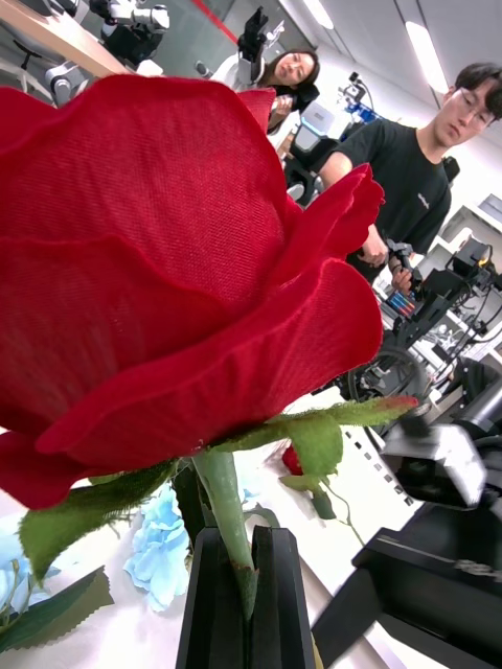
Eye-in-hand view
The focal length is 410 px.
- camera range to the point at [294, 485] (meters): 0.646
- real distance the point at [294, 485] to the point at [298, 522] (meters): 0.059
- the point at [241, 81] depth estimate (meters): 2.006
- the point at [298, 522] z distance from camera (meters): 0.599
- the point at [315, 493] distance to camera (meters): 0.643
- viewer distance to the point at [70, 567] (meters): 0.374
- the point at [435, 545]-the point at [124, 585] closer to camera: point at [435, 545]
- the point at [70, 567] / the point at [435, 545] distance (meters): 0.320
